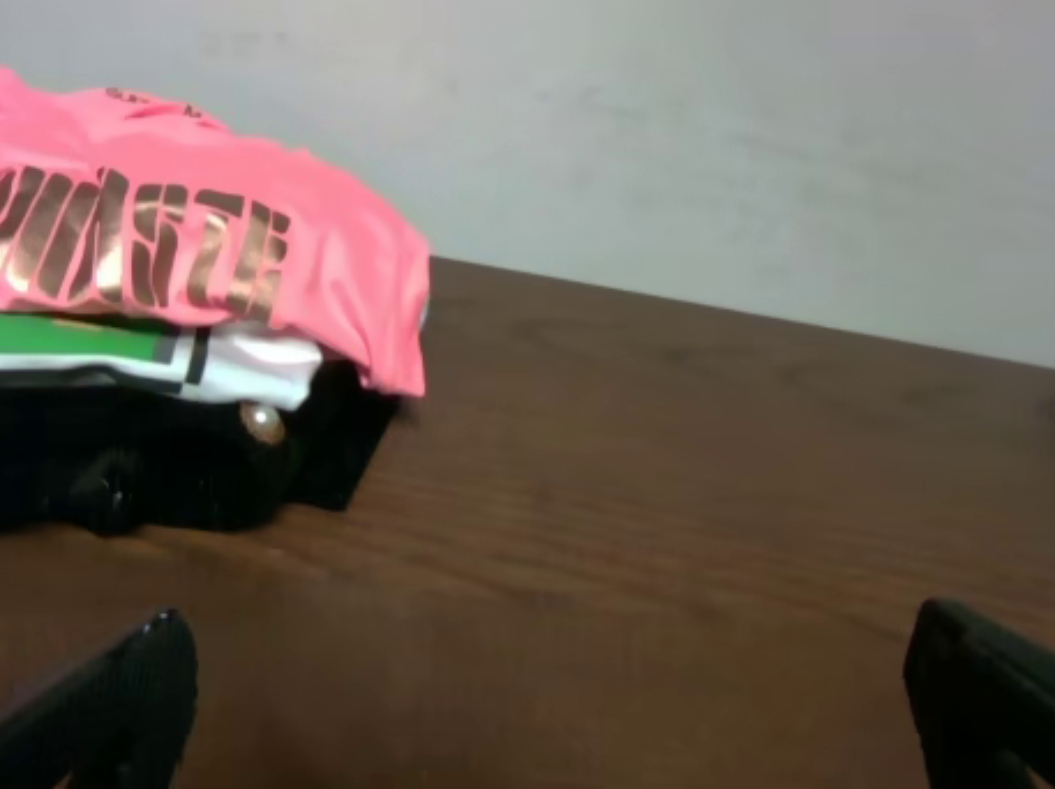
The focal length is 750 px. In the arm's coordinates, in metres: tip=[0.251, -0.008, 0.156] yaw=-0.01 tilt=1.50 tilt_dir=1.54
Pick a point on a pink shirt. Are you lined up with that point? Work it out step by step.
Pink shirt: pixel (116, 201)
Spot straight below the gripper: below the picture
Error right in the picture ≈ -0.159 m
Error up in the picture ≈ 0.227 m
Picture right, in the arm's axes = (cos(yaw), sin(yaw)) = (cos(-0.01), sin(-0.01)) = (1.000, -0.010)
Picture up, in the arm's axes = (-sin(yaw), cos(yaw)) = (0.010, 1.000)
Move = error right × picture right + error up × picture up = -0.159 × (1.000, -0.010) + 0.227 × (0.010, 1.000) = (-0.157, 0.229) m
Goal = tip + move = (0.251, -0.008) + (-0.157, 0.229) = (0.094, 0.221) m
Length of the move = √((-0.157)² + 0.229²) = 0.278 m
Lined up (within 0.02 m)? 0.278 ≥ 0.02, so no
